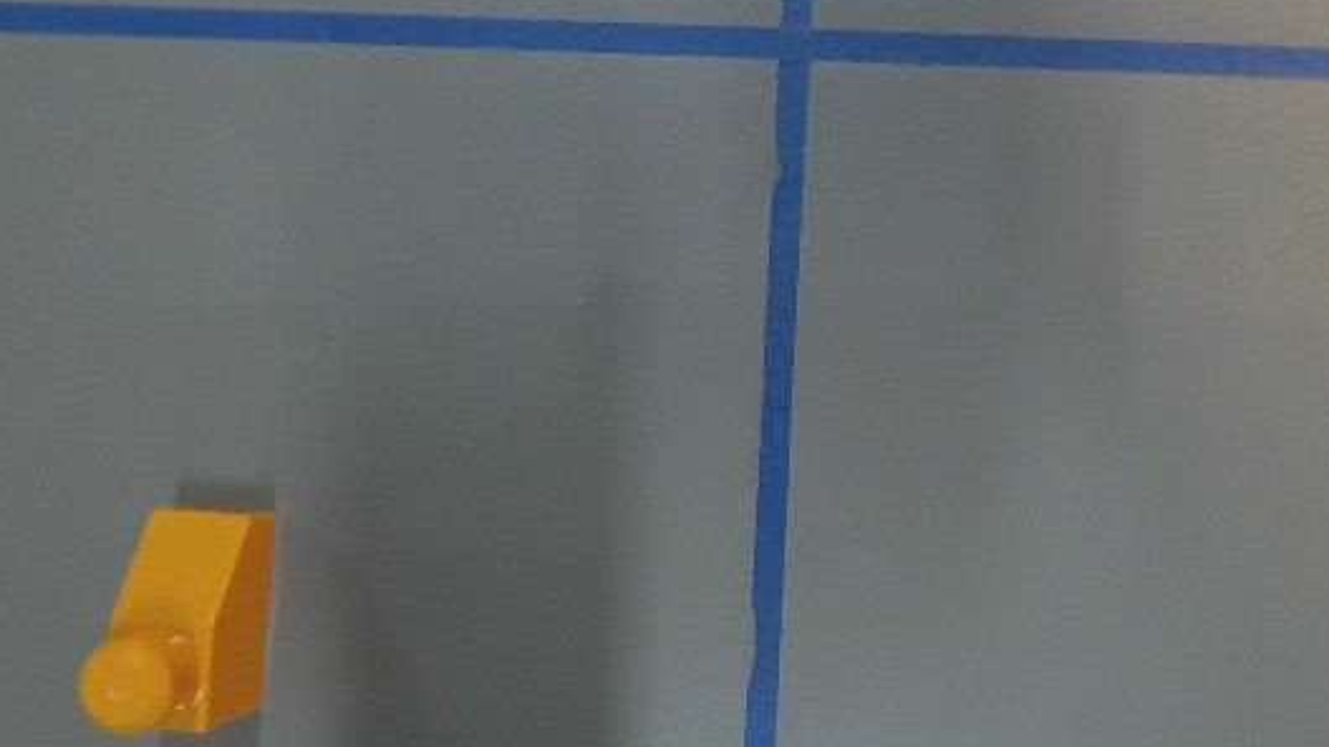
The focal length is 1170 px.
Tell me the distance between the camera and the orange block at [180, 667]. Measure in inches. Digits only.
Answer:
13
